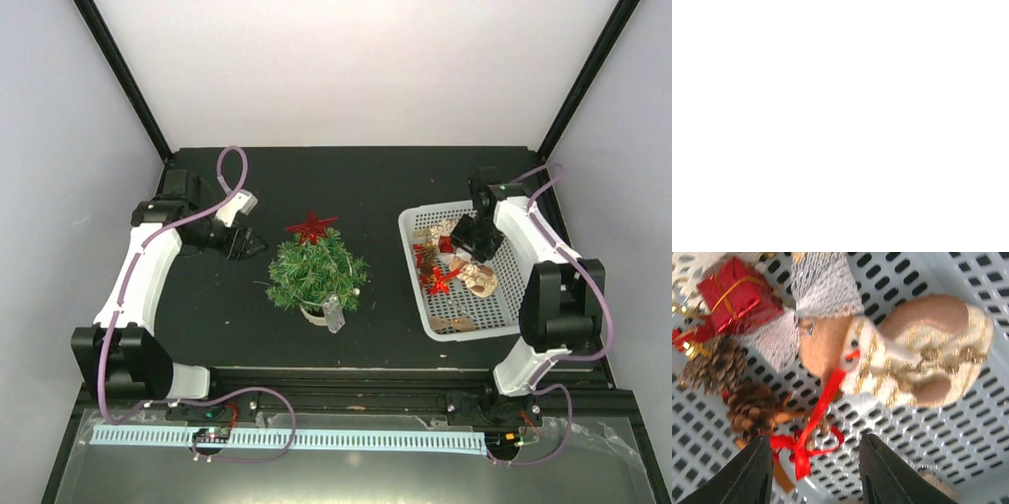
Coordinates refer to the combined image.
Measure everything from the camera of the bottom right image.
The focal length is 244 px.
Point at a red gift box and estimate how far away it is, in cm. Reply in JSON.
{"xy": [738, 303], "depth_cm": 13.4}
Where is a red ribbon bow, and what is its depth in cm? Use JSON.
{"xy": [801, 455], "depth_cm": 18.0}
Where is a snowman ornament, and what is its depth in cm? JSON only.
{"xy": [905, 355], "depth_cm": 15.3}
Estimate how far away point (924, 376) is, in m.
0.16
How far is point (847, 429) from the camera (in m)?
0.20
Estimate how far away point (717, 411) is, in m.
0.20
